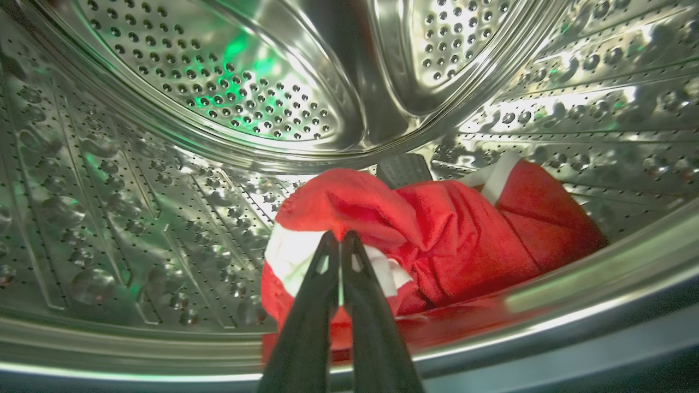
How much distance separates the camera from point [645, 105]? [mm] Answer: Point [645, 105] sits about 212 mm away.
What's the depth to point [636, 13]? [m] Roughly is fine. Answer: I'd say 0.21 m.
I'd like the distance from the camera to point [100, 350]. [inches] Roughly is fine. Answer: That's 6 in.
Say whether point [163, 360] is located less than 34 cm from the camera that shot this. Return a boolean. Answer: true
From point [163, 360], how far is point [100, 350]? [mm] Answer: Looks like 33 mm.
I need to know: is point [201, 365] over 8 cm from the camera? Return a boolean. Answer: true
